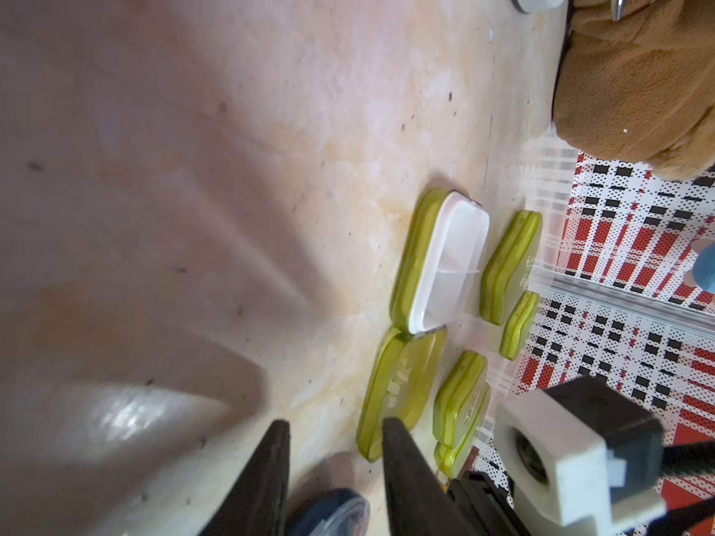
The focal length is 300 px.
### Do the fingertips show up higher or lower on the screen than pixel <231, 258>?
lower

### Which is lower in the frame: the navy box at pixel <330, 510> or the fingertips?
the navy box at pixel <330, 510>

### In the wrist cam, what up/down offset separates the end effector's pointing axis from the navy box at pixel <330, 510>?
down 6.9 centimetres

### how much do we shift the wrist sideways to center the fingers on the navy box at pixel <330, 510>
left 0.1 centimetres

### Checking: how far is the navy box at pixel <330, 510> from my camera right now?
roughly 13.8 centimetres

